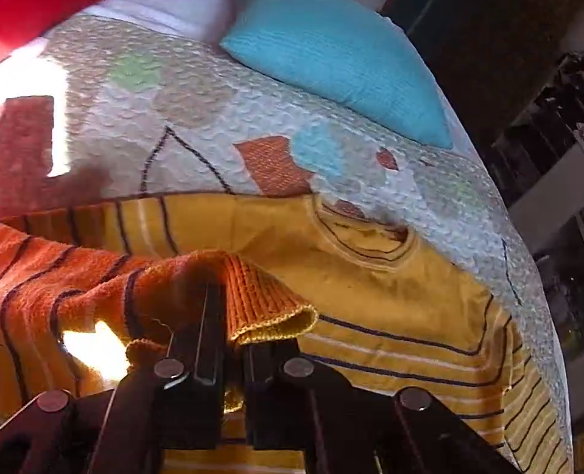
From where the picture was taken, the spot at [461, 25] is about 2.69 meters away.
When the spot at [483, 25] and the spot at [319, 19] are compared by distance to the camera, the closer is the spot at [319, 19].
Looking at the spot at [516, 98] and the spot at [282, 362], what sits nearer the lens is the spot at [282, 362].
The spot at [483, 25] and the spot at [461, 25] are 0.29 meters apart.
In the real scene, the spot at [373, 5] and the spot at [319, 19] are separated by 1.76 meters, point to point.
